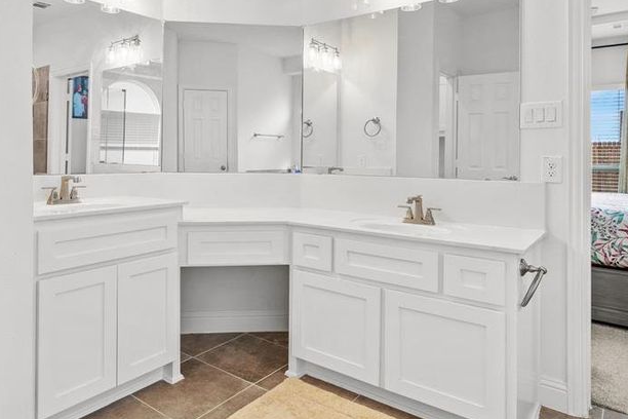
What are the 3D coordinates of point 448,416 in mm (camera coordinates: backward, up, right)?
(-2093, -839, 539)

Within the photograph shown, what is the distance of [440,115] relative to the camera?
8.40 feet

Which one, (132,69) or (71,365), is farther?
(132,69)

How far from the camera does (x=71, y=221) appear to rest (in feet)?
5.91

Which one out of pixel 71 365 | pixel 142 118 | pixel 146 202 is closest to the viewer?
pixel 71 365

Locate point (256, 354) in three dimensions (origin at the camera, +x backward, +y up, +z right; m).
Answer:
(-2.72, -0.81, -0.34)

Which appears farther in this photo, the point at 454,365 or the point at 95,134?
the point at 95,134

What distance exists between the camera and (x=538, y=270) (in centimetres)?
198

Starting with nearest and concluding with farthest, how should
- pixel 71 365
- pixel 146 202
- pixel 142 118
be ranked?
pixel 71 365
pixel 146 202
pixel 142 118

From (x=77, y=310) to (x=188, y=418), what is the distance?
658mm

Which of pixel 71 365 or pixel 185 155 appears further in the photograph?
pixel 185 155

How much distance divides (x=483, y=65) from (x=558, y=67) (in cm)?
33

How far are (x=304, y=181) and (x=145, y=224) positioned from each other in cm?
118

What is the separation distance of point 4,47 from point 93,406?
4.91 feet

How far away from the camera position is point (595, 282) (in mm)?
3487

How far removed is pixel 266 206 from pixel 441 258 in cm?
130

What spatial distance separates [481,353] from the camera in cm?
192

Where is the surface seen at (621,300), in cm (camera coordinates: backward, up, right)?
(-338, -57, 197)

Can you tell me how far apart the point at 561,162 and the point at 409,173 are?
0.72m

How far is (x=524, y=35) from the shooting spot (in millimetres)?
2282

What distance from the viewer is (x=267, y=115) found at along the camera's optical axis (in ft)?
9.61

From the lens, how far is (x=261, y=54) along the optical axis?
290 centimetres

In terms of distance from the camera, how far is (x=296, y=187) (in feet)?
9.93
